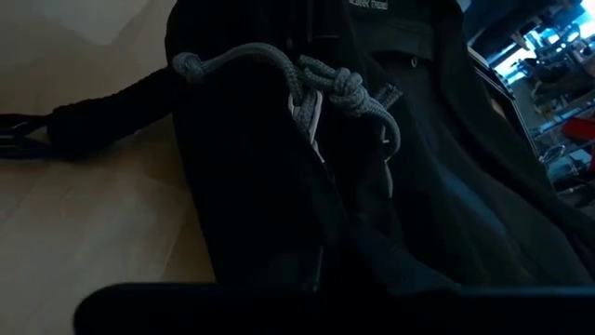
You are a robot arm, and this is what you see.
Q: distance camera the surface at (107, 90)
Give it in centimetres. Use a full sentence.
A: In this image, the depth of the surface at (107, 90) is roughly 19.1 centimeters.
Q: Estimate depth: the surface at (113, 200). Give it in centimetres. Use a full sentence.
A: The camera's distance to the surface at (113, 200) comes out to 16.3 centimeters.
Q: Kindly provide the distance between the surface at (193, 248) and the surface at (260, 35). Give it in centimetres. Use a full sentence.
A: The direct distance between the surface at (193, 248) and the surface at (260, 35) works out to 12.0 centimeters.
